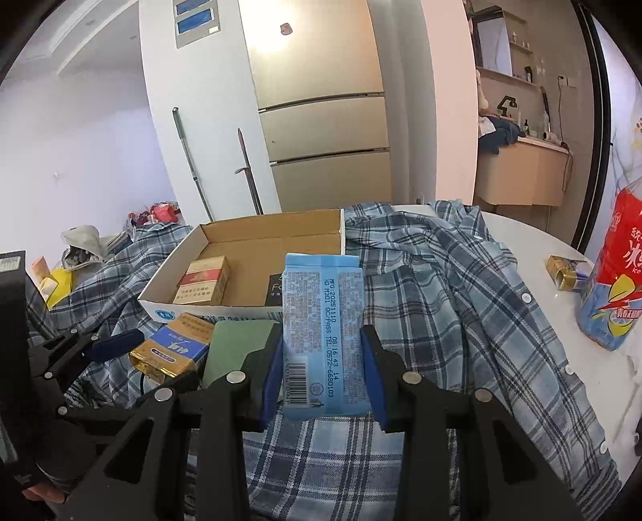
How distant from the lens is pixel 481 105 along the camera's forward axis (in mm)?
815

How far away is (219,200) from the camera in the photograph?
1642 mm

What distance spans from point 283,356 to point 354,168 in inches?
40.10

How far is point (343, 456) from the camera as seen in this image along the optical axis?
0.134 m

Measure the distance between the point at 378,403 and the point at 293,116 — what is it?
1.045m

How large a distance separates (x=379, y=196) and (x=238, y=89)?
1093mm

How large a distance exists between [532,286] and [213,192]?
1812 millimetres

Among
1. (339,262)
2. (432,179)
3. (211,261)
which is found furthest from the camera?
(432,179)

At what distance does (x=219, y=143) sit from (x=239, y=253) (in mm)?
1409

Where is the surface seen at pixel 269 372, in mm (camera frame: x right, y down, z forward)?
(-18, 38, 83)

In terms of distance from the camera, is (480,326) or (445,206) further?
(445,206)

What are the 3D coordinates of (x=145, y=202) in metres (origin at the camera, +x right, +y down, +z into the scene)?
(-2.273, -0.845, 2.555)

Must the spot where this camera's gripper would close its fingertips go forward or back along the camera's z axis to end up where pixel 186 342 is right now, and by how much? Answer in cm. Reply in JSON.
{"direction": "forward", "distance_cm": 6.0}

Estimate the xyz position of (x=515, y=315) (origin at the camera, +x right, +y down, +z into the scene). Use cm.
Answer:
(16.9, 4.1, 16.0)

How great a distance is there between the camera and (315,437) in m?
0.148

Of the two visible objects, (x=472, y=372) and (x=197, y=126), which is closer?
(x=472, y=372)

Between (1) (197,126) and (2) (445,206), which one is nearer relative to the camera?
(2) (445,206)

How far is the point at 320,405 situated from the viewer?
97mm

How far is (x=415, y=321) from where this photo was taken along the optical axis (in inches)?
8.73

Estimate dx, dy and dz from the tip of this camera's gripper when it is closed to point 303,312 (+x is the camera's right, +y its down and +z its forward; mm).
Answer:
(-9, -16, -18)

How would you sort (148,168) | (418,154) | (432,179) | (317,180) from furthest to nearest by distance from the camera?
(148,168) > (418,154) > (432,179) > (317,180)

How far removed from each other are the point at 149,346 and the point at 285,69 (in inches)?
40.63

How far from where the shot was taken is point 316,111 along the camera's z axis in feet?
2.799

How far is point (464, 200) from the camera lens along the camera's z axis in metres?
1.129

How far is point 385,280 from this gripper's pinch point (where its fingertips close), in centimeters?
16.5

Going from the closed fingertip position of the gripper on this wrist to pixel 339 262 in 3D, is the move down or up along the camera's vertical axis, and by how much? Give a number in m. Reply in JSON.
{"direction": "up", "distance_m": 0.039}

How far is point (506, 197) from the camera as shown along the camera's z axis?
1.070m
